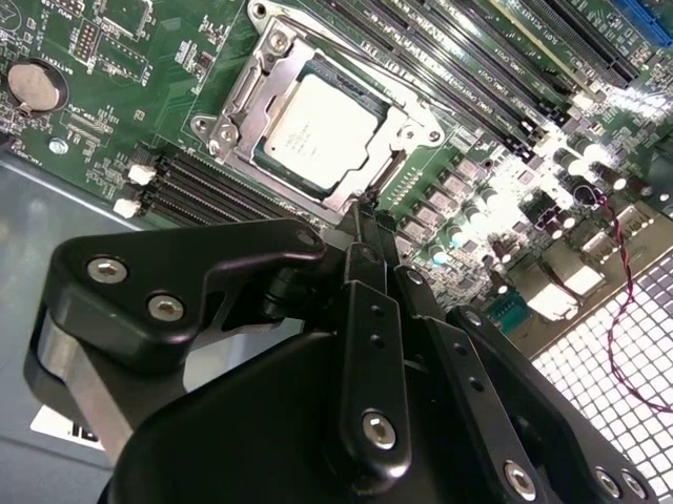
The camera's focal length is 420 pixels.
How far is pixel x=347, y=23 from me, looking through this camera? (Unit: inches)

Roughly 7 inches.

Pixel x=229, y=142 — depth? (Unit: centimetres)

Roughly 19 centimetres.

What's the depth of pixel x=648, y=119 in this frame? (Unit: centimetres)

Estimated at 20 centimetres.

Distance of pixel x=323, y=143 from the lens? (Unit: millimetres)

Close to 190 millimetres.

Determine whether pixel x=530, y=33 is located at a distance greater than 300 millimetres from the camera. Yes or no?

no

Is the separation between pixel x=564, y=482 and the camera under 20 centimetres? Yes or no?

yes

